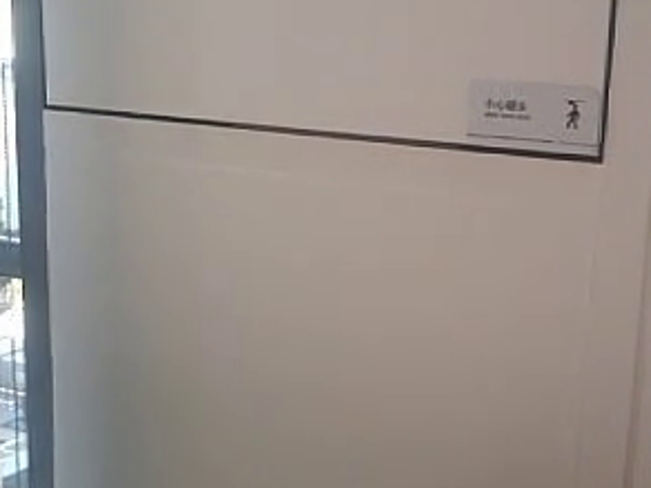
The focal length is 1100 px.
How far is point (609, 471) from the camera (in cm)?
120.6
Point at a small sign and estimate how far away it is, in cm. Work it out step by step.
Pixel: (520, 112)
Edge pixels: (469, 107), (600, 123)
Apparent size = √((600 − 469)² + (123 − 107)²) = 132 px
True size ≈ 15.1 cm
Distance = focal length × true size ÷ apparent size = 1100 × 15.1 ÷ 132 = 125.8 cm
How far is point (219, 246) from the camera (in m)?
1.42
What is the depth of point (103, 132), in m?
1.47
